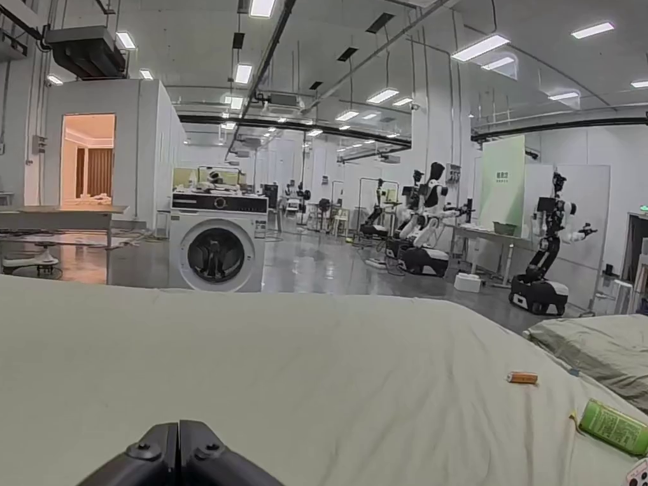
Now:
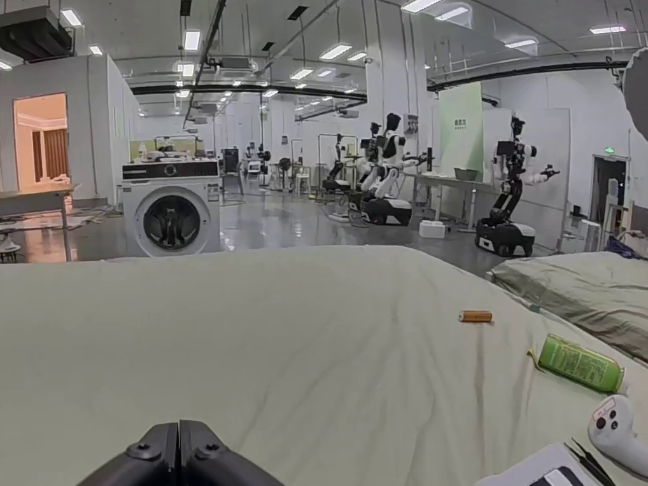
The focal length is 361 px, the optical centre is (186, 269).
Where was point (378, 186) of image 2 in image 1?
[417, 234]
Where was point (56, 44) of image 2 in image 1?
[111, 65]
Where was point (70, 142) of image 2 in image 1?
[115, 162]
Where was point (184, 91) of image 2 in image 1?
[230, 124]
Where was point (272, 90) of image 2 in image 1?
[317, 129]
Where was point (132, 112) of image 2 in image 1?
[177, 139]
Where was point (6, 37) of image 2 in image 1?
[61, 52]
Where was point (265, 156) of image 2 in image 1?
[304, 195]
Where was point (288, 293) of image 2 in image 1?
[346, 342]
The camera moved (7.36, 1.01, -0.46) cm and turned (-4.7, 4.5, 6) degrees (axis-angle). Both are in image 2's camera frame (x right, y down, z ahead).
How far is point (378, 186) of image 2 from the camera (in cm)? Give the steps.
In image 1: (417, 234)
Lens distortion: too large to triangulate
Estimated depth ≈ 444.7 cm
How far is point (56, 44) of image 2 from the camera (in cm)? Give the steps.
In image 1: (111, 65)
Lens distortion: too large to triangulate
Estimated depth ≈ 534.2 cm
